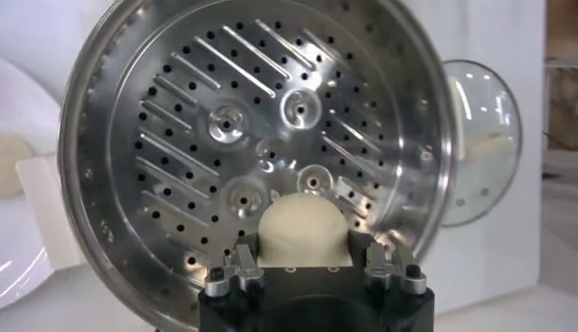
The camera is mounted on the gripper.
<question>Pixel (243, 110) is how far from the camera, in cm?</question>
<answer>27.3</answer>
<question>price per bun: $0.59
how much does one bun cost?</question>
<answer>one bun costs $0.59.</answer>
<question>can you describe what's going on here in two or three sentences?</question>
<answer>a black gripper is holding a pale, rounded bun-like piece over a shiny metal pan with lots of holes in its base. a glass lid lies on the white surface to the right. on the left there's part of a white plate with another pale round piece on it.</answer>
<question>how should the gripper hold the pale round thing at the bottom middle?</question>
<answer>hold it gently so it doesn't get squashed or dented.</answer>
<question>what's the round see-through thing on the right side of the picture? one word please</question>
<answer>lid</answer>
